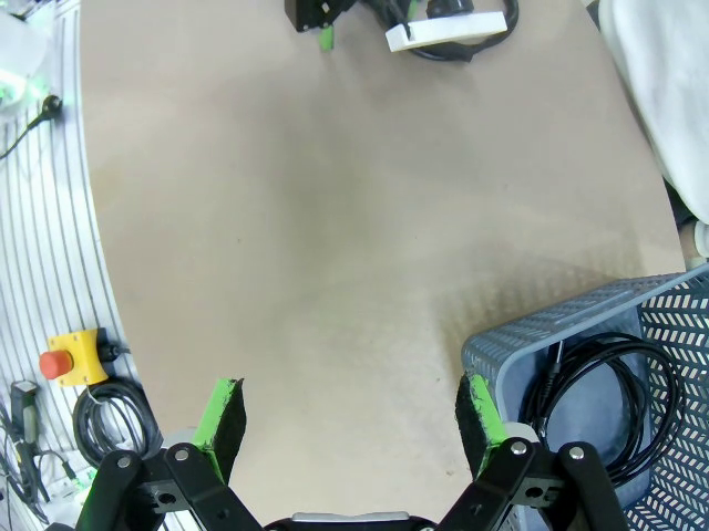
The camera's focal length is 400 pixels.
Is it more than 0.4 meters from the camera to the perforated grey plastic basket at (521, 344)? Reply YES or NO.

NO

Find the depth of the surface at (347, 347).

35.1 centimeters

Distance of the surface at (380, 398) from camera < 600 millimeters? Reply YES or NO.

YES

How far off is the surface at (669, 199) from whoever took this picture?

35.3 centimeters

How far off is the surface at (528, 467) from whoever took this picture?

8.2 centimeters

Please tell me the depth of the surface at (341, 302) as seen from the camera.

35.1 centimeters

